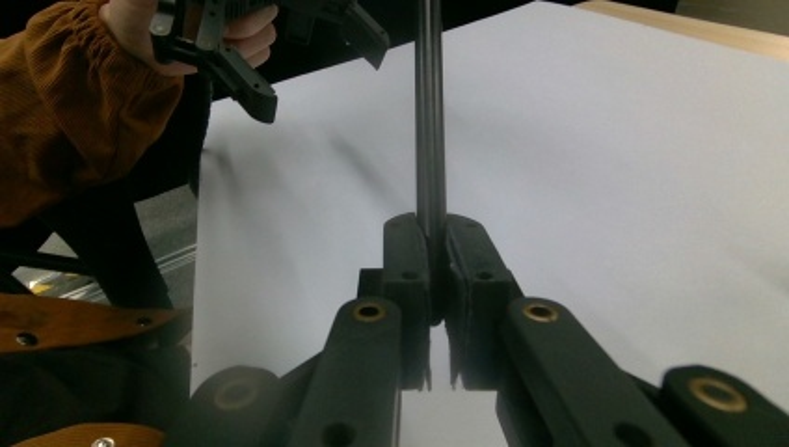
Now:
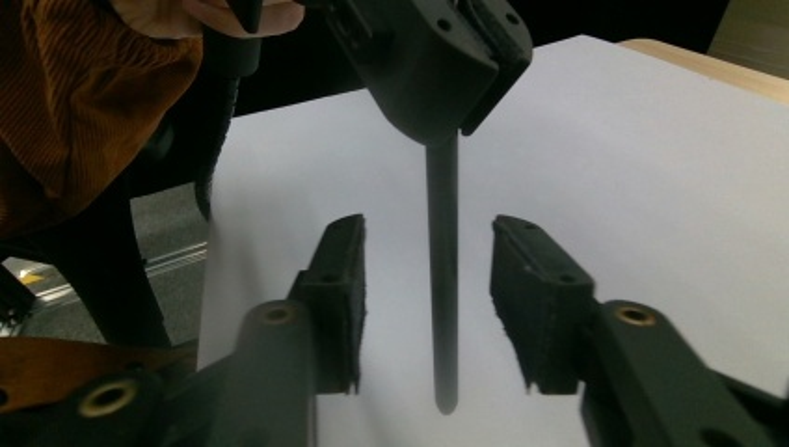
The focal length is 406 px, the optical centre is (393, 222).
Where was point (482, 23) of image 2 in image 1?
moved
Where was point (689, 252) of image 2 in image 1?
[609, 165]
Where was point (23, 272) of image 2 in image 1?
[32, 283]
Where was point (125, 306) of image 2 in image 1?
[131, 277]
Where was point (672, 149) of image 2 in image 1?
[606, 89]
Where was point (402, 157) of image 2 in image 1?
[370, 118]
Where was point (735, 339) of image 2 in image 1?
[637, 224]
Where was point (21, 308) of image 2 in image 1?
hidden
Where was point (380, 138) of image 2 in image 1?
[350, 105]
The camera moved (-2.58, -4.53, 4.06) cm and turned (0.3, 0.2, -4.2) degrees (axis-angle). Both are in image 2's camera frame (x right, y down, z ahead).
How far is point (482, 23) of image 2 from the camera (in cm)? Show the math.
Same point in image 1: it moved, so can't triangulate
Estimated depth ≈ 8.0 cm
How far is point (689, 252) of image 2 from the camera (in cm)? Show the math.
Same point in image 1: (609, 165)
Lens distortion: small
Corrected for the turn = (609, 165) rotated by (-0.3, -0.2, 4.2) degrees = (611, 183)
Parallax in x = 611 − 689 = -78 px
Pixels from centre = 611 − 393 = 218 px
Depth = (focal length × move right − pixels from centre × move ahead) ÷ parallax = (406 × (-2.58) − 218 × 4.06) ÷ (-78) = (-1047.48 − 885.08) ÷ (-78) = -1932.56 ÷ (-78) = 24.8 cm
